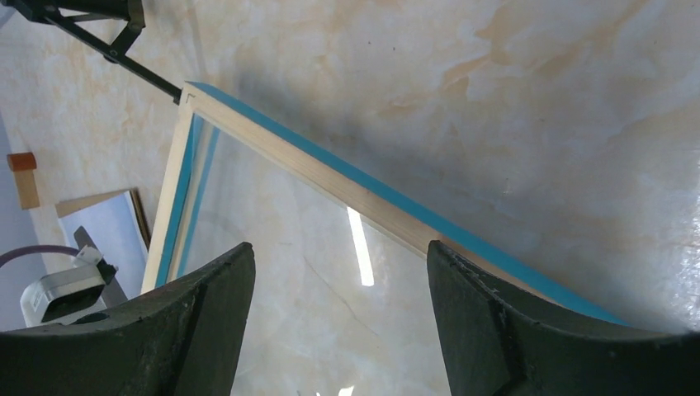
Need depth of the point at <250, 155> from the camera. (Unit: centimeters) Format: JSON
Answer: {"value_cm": 25.5}
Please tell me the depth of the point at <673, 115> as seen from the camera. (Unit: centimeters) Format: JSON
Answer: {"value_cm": 11.9}
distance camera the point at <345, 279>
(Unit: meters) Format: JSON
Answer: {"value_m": 0.226}
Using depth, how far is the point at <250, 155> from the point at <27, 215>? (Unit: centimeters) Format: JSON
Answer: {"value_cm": 75.7}
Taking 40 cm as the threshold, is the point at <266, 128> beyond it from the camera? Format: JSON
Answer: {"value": false}
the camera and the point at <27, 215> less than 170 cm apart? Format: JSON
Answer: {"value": true}
